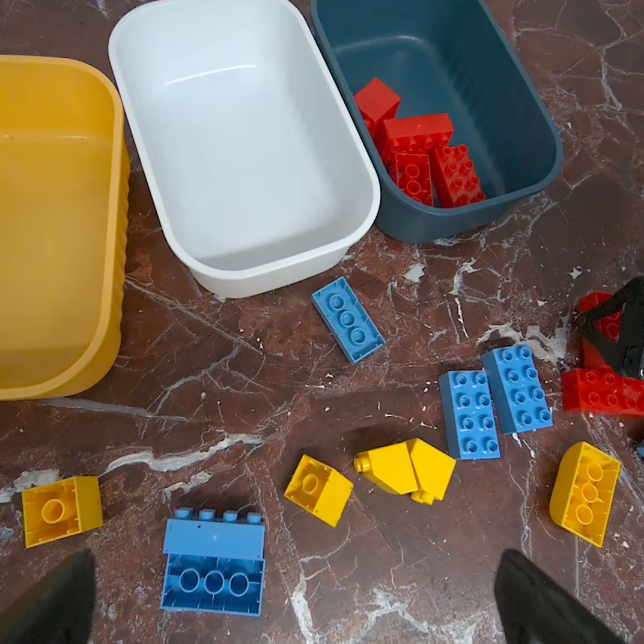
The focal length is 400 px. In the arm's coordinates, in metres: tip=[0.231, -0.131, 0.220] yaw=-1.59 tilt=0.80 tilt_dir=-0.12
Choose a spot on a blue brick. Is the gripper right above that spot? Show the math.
Blue brick: pixel (213, 568)
Spot straight below the gripper: (263, 524)
Offset right in the image: about -0.033 m
Offset up in the image: about -0.026 m
Image right, in the arm's axes = (cos(yaw), sin(yaw)) = (cos(-1.59), sin(-1.59)) = (-0.019, -1.000)
Image up, in the arm's axes = (-sin(yaw), cos(yaw)) = (1.000, -0.019)
Move = offset right * image right + offset up * image up = -0.033 * (-0.019, -1.000) + (-0.026) * (1.000, -0.019) = (-0.025, 0.033) m
New position = tip + move = (0.231, -0.131) + (-0.025, 0.033) = (0.206, -0.098) m
Length of the move = sqrt((-0.025)^2 + 0.033^2) = 0.041 m
Lined up (within 0.02 m)? 0.041 >= 0.02, so no
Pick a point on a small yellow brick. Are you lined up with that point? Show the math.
Small yellow brick: pixel (61, 510)
Spot straight below the gripper: (263, 524)
Offset right in the image: about -0.129 m
Offset up in the image: about 0.010 m
Image right, in the arm's axes = (cos(yaw), sin(yaw)) = (cos(-1.59), sin(-1.59)) = (-0.019, -1.000)
Image up, in the arm's axes = (-sin(yaw), cos(yaw)) = (1.000, -0.019)
Move = offset right * image right + offset up * image up = -0.129 * (-0.019, -1.000) + 0.010 * (1.000, -0.019) = (0.012, 0.129) m
New position = tip + move = (0.231, -0.131) + (0.012, 0.129) = (0.243, -0.002) m
Length of the move = sqrt(0.012^2 + 0.129^2) = 0.130 m
Lined up (within 0.02 m)? 0.130 >= 0.02, so no
